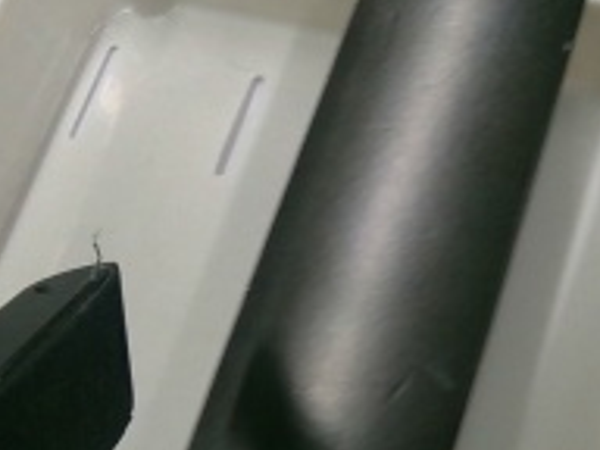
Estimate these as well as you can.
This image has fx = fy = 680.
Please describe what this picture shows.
The picture shows a close view of a long, dark, rounded object lying in a pale container, with a dark gripper finger visible at the lower left.

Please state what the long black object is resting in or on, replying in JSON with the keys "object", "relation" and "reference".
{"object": "long black object", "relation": "in", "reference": "white container"}

I'd like the distance from the camera to pixel <348, 167>. In centimeters, please.
Maybe 13.7 cm.

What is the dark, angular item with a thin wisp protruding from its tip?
It appears to be a finger of the gripper.

i need the depth for the point @ <392, 285>
In centimeters, please.
Roughly 12.8 cm from the viewpoint.

